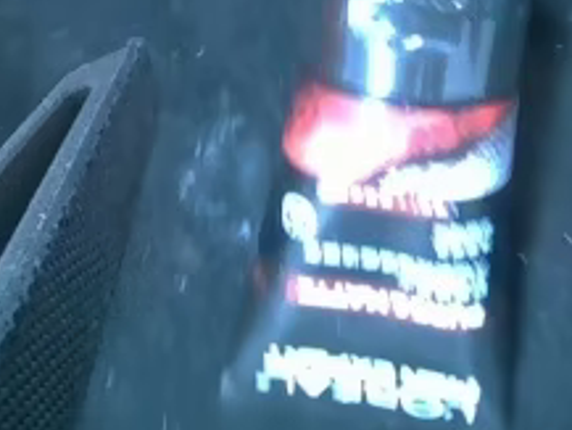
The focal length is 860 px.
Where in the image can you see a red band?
[354,133]

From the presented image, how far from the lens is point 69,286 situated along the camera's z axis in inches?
3.97

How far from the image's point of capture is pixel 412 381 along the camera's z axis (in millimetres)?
222

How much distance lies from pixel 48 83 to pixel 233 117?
5.0cm

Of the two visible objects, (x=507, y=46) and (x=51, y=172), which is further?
(x=507, y=46)

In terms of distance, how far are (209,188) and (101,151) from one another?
0.122 meters

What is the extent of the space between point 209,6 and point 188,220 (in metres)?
0.057

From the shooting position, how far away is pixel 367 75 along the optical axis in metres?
0.172

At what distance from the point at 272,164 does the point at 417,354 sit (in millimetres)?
61

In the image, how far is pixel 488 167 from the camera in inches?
7.13

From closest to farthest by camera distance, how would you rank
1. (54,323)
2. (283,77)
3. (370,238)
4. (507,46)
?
(54,323)
(507,46)
(370,238)
(283,77)

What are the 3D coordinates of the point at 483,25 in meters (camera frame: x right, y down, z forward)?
(0.039, -0.038, 0.164)

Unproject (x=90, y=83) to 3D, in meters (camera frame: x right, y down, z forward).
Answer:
(-0.025, -0.018, 0.116)

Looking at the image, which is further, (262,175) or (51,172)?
(262,175)

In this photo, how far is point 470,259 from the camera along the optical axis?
0.193 m

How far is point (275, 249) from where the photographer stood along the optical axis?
20.9 cm

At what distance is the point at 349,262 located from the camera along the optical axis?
200mm

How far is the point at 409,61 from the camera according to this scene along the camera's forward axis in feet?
0.550
